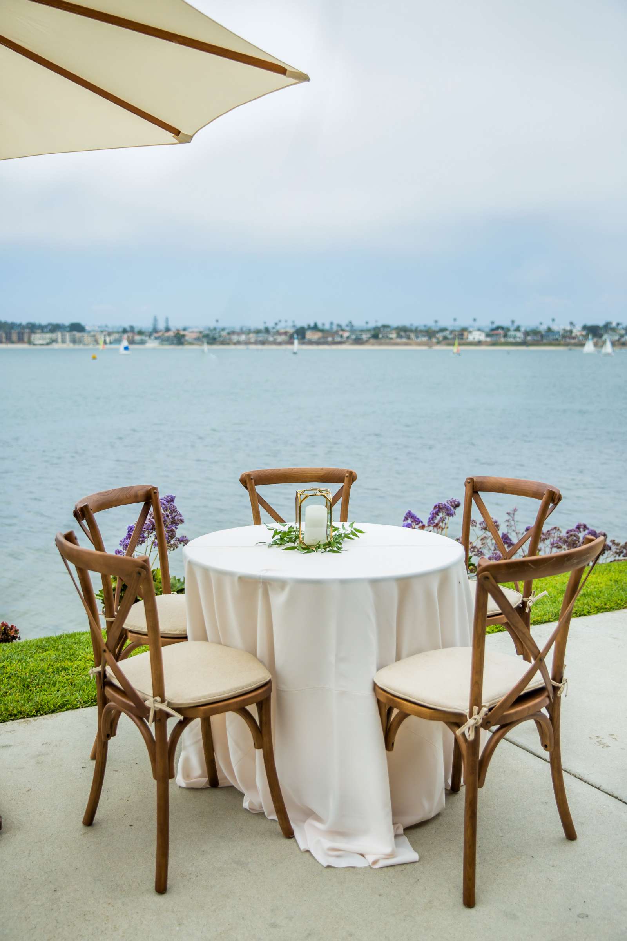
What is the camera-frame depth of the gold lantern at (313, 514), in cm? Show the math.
Opposite edges: (313, 487), (312, 547)
Physical span parallel to the image plane ≈ 22.5 cm
Span in pixels = √((313 - 312)² + (547 - 487)²) = 60 px
Focal length ≈ 740 px
Distance from the camera = focal length × physical span / span in pixels = 740 × 22.5 / 60 = 277.5 cm
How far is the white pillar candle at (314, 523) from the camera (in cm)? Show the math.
Opposite edges: (314, 504), (314, 545)
Physical span parallel to the image plane ≈ 15.5 cm
Span in pixels = 545 - 504 = 41 px
Distance from the camera = focal length × physical span / span in pixels = 740 × 15.5 / 41 = 279.8 cm
